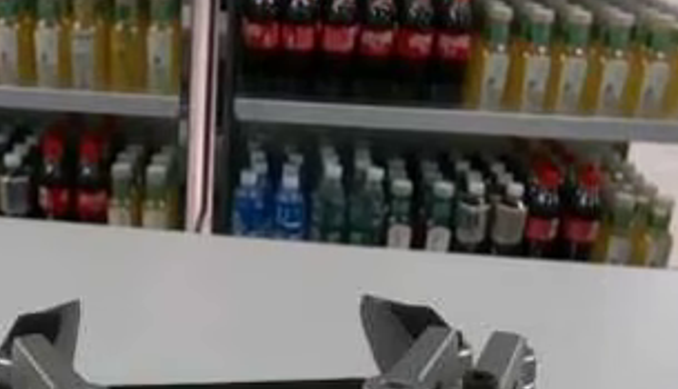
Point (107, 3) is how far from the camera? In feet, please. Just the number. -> 4.5
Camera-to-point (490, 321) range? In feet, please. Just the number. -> 1.7
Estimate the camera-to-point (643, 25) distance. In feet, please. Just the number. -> 4.6
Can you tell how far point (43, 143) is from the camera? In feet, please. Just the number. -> 4.6
